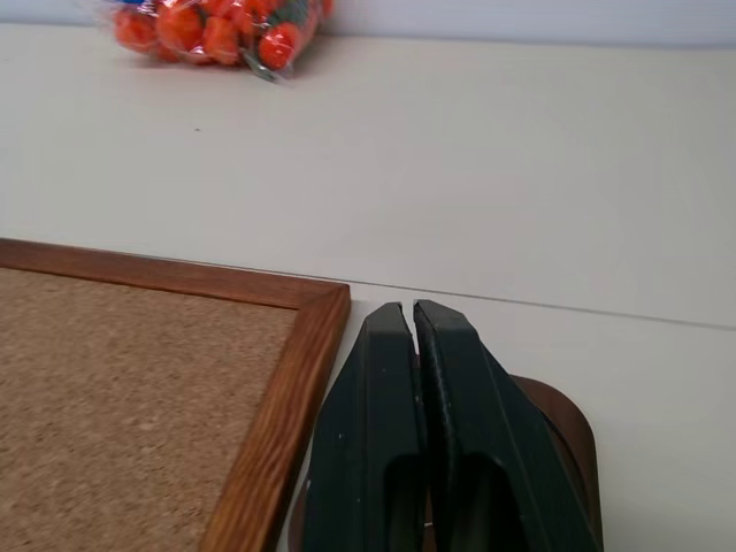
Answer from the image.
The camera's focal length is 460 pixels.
Ranking the point at (497, 385) and the point at (265, 33) by distance from the camera, which comes out farther?
the point at (265, 33)
Let me know the depth of the point at (58, 533).
approximately 0.137 meters
Would you say the point at (438, 320) or the point at (85, 498) is farther from the camera?
the point at (85, 498)
